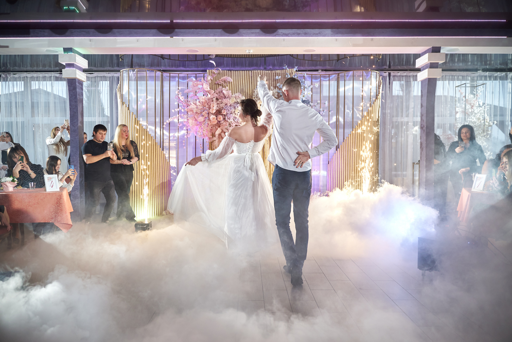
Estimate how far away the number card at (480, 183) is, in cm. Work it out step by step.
Endpoints: (481, 174), (477, 191)
Real size: about 19.2 cm
Size in the image = sqrt((481 - 477)^2 + (191 - 174)^2) = 17 px
Focal length: about 400 px
Distance from the camera = focal length * real size / size in the image = 400 * 19.2 / 17 = 451.8 cm
